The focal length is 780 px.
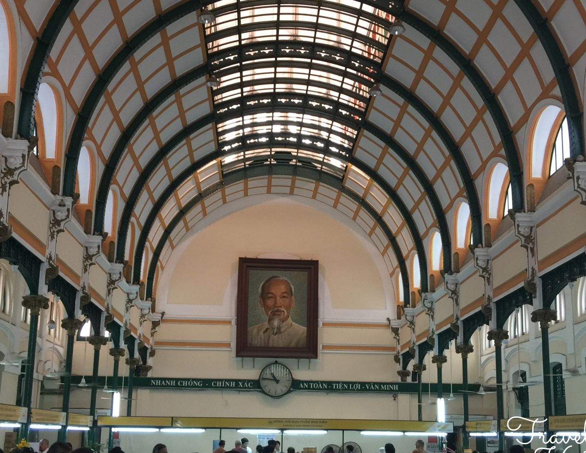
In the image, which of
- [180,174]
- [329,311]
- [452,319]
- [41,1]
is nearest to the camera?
[41,1]

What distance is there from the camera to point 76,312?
91.5 feet

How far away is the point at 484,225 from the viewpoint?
29302mm

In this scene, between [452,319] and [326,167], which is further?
[326,167]

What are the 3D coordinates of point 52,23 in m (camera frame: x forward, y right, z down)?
(20.76, -6.41, -5.41)

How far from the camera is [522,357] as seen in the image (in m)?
39.1

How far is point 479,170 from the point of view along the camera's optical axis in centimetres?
3039

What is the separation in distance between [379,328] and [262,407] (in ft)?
29.6

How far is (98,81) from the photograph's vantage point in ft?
84.4

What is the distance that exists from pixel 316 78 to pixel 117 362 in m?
17.0

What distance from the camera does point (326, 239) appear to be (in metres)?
51.0

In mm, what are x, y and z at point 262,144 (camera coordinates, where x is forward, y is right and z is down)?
(44742, -1754, -4742)

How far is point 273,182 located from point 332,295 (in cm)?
825

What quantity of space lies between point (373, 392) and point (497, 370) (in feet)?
60.6

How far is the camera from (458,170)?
103 ft

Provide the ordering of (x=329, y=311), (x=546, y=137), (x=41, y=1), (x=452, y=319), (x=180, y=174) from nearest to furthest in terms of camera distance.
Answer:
(x=41, y=1)
(x=546, y=137)
(x=452, y=319)
(x=180, y=174)
(x=329, y=311)

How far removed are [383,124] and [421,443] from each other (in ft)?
64.0

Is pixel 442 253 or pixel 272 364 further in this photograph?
pixel 272 364

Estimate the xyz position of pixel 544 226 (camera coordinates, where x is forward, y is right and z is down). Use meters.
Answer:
(23.80, 7.77, -0.01)

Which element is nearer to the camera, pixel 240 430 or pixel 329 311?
pixel 240 430

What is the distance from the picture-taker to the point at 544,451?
19995mm

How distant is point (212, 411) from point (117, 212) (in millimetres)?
17878

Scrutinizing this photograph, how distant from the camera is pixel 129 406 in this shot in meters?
43.0
